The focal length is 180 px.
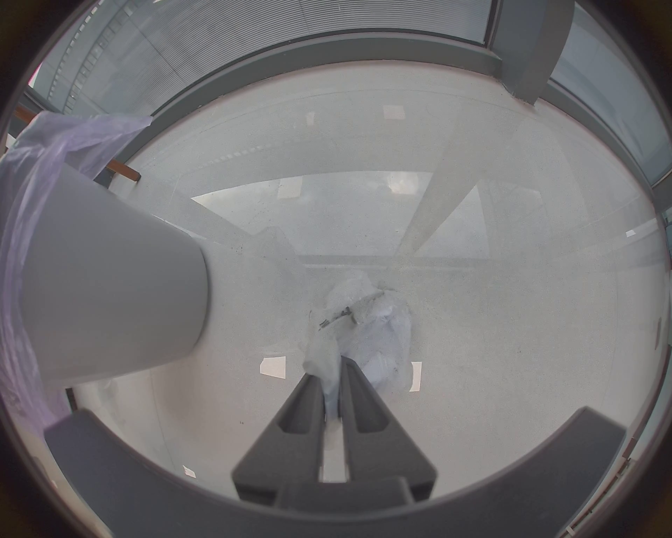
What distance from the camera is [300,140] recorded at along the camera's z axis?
203 mm

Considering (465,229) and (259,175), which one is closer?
(465,229)

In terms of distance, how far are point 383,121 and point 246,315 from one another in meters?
0.28

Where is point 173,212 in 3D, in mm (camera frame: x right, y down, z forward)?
(-267, -95, 231)

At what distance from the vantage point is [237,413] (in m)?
0.15

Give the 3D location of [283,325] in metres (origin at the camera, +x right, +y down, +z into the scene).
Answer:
(-0.048, 0.052, 0.161)

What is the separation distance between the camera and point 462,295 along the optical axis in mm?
138

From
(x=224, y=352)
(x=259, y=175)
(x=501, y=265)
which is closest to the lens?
(x=501, y=265)

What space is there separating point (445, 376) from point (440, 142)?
24.4cm

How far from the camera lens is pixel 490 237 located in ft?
0.46

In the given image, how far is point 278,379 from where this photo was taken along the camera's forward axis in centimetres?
15.1

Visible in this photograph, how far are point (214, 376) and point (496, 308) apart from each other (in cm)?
30.2

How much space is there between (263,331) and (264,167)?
195 mm

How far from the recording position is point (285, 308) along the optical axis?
164 millimetres

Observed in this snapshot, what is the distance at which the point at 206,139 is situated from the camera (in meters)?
0.26

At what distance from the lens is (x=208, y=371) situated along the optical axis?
169 mm

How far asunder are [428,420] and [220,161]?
0.41 metres

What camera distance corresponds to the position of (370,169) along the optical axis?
17.5 cm

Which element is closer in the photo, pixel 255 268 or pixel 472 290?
pixel 472 290

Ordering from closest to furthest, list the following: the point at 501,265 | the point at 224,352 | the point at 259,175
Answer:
the point at 501,265, the point at 224,352, the point at 259,175

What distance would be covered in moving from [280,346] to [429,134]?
284 mm

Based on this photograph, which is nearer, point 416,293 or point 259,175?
point 416,293

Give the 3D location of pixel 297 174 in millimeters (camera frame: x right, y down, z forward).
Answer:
(-43, -109, 190)
